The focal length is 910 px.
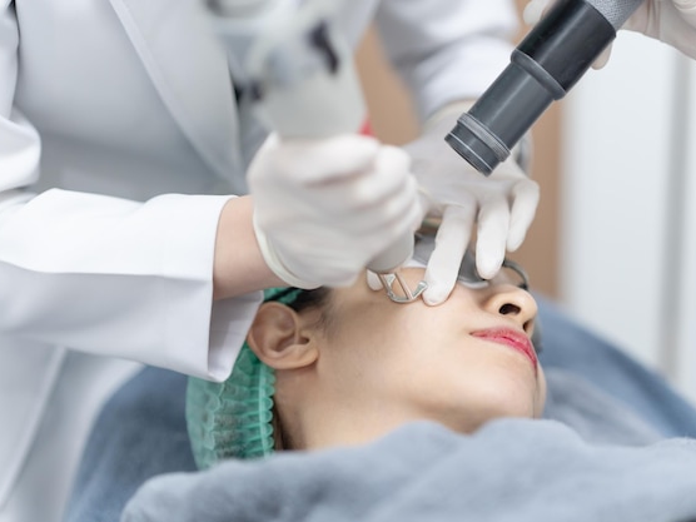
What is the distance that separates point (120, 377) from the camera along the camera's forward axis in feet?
4.15

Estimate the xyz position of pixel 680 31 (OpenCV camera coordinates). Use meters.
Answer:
(0.37, -0.26, 1.03)

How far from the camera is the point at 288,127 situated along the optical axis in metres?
0.61

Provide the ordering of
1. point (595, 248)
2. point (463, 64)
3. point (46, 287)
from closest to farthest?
point (46, 287), point (463, 64), point (595, 248)

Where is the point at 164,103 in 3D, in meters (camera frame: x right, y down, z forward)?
(-0.21, -0.18, 1.04)

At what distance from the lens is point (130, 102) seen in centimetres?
103

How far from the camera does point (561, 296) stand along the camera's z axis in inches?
76.7

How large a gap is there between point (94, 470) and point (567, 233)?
3.64 ft

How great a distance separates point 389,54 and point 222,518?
87 centimetres

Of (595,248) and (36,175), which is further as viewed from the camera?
(595,248)

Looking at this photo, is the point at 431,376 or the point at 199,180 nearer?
the point at 431,376

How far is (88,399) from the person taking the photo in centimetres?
122

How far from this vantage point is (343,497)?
0.75m

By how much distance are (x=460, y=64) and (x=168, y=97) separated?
471 mm

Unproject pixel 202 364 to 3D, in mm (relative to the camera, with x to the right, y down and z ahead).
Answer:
(-144, 102, 896)

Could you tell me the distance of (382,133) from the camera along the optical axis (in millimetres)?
1858

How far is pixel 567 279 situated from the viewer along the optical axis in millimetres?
1891

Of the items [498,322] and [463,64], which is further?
[463,64]

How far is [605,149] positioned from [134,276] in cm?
110

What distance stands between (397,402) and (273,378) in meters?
0.17

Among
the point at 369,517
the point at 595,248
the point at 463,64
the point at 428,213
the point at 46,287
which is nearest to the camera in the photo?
the point at 369,517

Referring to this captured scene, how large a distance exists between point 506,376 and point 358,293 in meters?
0.18

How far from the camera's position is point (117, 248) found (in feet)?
2.88
